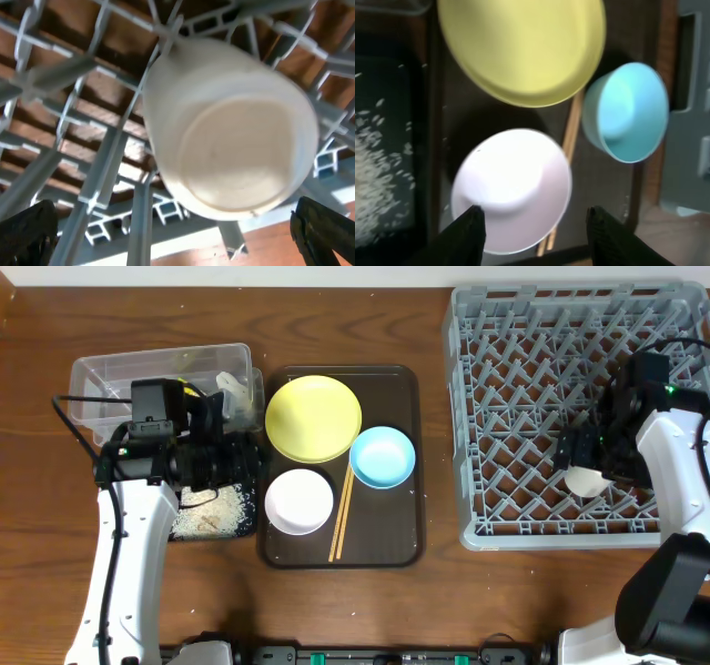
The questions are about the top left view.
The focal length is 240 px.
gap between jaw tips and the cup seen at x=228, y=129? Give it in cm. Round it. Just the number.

4

